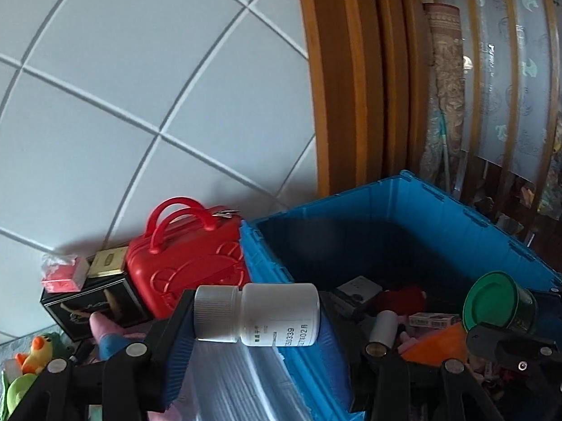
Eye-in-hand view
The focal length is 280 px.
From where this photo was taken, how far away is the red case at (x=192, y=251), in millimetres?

around 595mm

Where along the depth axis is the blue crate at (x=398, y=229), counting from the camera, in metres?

around 0.617m

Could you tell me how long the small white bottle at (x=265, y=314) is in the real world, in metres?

around 0.050m

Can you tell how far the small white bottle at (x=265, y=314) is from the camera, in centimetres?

around 10.5cm

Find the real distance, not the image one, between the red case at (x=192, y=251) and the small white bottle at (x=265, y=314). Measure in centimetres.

around 50.9cm

